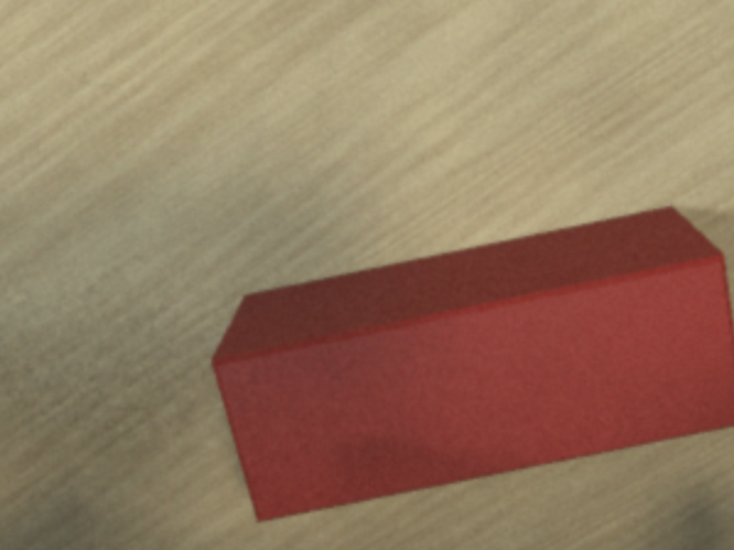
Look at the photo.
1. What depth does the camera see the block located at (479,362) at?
around 19.5 cm
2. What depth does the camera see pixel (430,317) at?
around 19.4 cm
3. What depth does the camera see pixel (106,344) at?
around 24.3 cm
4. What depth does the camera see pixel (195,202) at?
around 23.4 cm
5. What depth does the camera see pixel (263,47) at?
around 22.6 cm
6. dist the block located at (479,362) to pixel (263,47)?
around 7.7 cm
